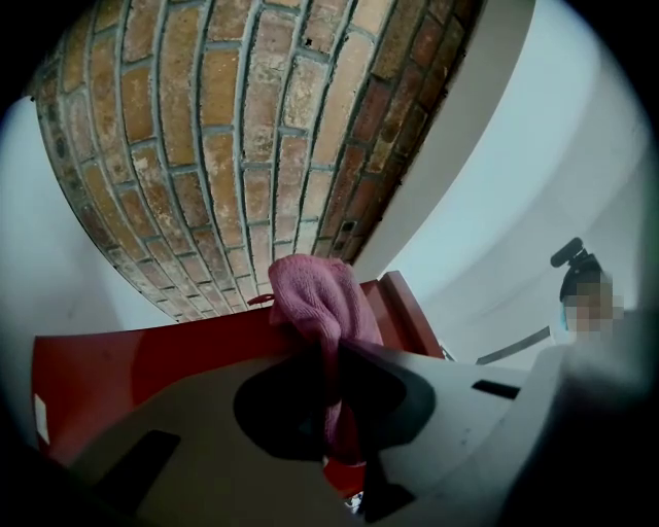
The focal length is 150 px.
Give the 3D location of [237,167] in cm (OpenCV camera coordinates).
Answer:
(-14.8, -15.9, 20.7)

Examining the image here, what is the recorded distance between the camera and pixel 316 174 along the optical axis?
27.2 centimetres

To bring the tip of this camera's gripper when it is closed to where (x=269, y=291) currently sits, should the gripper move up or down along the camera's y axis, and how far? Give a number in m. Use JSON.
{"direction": "down", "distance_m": 0.048}

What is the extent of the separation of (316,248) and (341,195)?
6.88 inches

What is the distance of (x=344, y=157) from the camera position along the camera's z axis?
26.2 cm

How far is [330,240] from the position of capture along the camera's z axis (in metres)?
0.442

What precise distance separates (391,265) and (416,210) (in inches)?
5.94

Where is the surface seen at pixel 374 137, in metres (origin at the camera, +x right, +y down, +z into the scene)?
(0.089, -0.244, 0.240)

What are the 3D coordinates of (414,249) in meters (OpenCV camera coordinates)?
(0.215, -0.037, 0.355)

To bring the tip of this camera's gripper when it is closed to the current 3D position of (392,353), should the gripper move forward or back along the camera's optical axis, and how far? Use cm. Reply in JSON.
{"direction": "back", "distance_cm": 3.4}

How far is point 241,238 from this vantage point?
1.051 feet

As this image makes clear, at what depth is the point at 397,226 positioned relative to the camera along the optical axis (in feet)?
1.098

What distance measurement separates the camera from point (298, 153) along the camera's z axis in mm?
228

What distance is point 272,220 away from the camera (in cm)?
31.9

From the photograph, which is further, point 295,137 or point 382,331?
point 295,137

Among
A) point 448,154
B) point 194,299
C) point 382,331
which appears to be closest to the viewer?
point 382,331

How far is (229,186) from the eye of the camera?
22.6 centimetres

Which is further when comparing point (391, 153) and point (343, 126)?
point (391, 153)

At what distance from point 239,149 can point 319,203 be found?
0.189 m

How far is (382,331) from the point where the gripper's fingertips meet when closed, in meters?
0.058

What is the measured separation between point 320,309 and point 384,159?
0.341 meters

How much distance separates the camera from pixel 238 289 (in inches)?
18.29

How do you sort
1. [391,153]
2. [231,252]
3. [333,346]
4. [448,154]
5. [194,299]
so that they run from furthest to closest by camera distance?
1. [194,299]
2. [231,252]
3. [391,153]
4. [448,154]
5. [333,346]

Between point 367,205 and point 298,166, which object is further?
point 367,205

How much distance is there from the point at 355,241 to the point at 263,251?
0.925 ft

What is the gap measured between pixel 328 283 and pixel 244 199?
25.1 centimetres

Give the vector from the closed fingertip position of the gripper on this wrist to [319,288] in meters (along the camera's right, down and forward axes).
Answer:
(-0.014, -0.036, 0.001)
